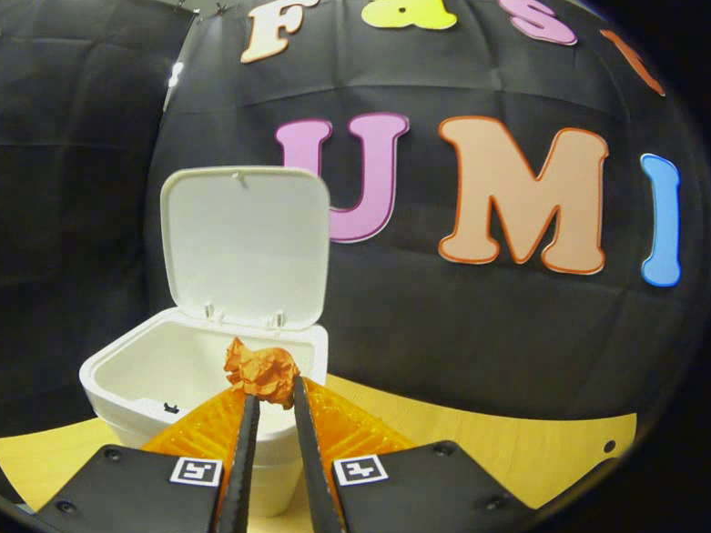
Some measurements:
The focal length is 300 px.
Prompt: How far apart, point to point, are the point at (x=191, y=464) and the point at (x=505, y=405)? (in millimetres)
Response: About 654 mm

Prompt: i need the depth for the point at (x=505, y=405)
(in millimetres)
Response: About 519 mm

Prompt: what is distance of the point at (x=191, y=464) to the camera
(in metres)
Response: About 0.061 m

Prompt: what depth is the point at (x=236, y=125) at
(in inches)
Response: About 27.4 in

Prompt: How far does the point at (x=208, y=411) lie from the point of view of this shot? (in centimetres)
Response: About 10.6 cm

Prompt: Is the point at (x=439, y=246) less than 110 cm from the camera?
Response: Yes

